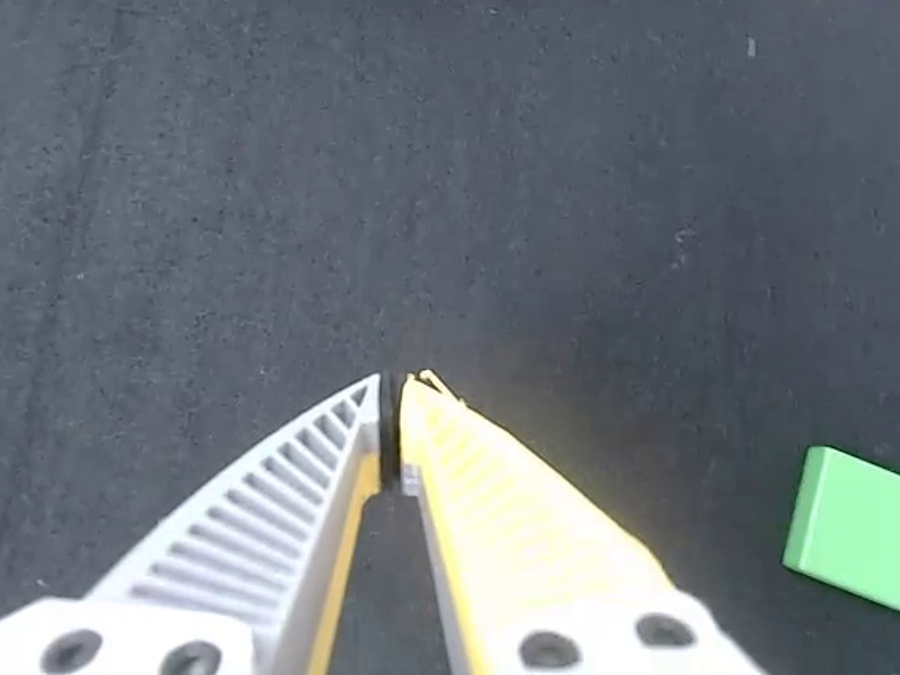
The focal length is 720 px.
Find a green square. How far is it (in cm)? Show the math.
Pixel: (862, 530)
Edges: (840, 587), (885, 468)
Apparent size = √((885 - 840)² + (587 - 468)²) = 127 px
Physical size ≈ 3.4 cm
Depth = focal length × physical size / apparent size = 720 × 3.4 / 127 = 19.3 cm
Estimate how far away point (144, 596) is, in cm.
8.0
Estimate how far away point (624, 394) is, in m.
0.198
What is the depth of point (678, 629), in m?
0.074
